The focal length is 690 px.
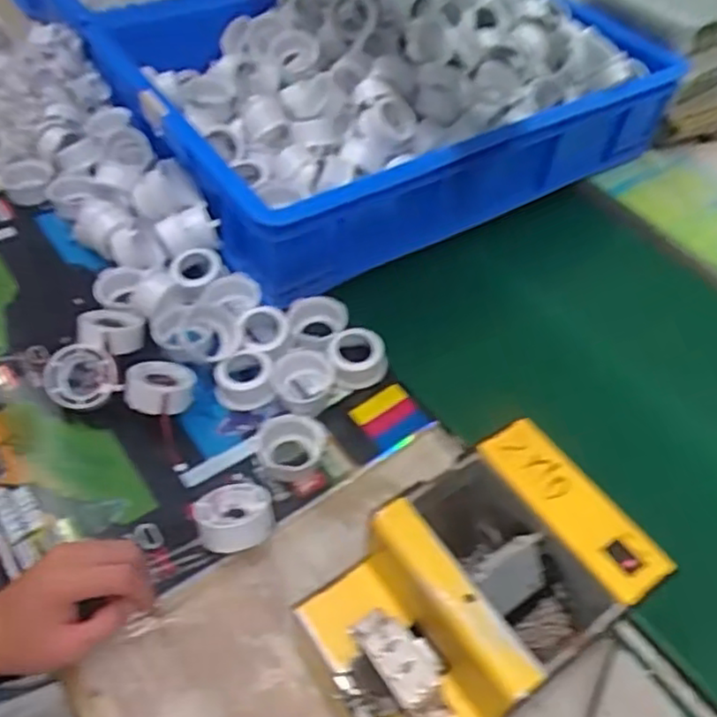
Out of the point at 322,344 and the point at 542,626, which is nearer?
the point at 542,626

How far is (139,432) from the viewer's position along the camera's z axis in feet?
1.97

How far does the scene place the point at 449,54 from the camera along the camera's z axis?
2.574 ft

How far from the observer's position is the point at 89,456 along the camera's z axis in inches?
22.54

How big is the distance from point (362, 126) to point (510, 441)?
417 millimetres

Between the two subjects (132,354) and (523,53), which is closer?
(132,354)

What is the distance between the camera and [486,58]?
819mm

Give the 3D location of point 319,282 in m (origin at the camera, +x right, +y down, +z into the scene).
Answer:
(-0.041, -0.080, 0.726)

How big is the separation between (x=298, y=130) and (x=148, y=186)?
16.8cm

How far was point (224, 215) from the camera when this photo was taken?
0.69m

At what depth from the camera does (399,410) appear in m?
0.63

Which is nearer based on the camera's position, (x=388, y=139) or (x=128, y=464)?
(x=128, y=464)

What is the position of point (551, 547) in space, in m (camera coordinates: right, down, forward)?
(0.117, 0.115, 0.421)

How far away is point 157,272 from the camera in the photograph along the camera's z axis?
673 millimetres

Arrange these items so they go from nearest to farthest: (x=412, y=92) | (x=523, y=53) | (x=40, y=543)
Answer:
(x=40, y=543), (x=412, y=92), (x=523, y=53)

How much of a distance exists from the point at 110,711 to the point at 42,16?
83.1 centimetres

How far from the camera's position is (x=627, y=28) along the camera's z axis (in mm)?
964

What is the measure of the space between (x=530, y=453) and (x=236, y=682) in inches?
9.98

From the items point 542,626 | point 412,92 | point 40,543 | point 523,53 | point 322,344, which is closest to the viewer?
point 542,626

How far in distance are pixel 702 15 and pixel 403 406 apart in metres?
0.67

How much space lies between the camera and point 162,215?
0.73m

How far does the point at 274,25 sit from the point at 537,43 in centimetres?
32.0

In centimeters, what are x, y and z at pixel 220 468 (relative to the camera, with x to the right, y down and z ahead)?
(-11.6, 9.2, 58.2)
